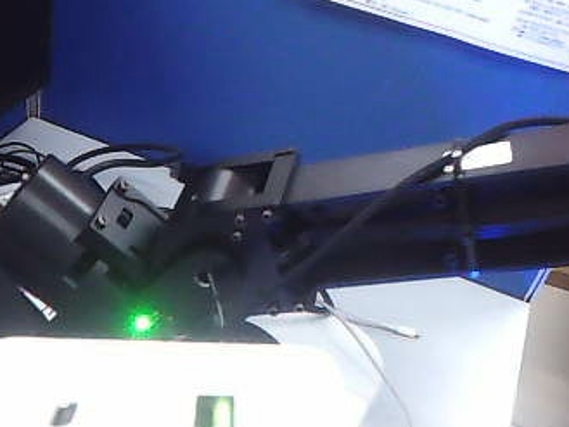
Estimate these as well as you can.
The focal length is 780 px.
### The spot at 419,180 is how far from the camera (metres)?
About 0.315 m

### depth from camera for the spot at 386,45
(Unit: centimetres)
About 71.6 cm

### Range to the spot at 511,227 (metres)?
About 0.308 m

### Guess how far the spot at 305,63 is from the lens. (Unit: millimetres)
About 749 mm

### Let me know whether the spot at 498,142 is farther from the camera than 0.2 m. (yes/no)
Yes

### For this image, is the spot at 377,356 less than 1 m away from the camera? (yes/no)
Yes

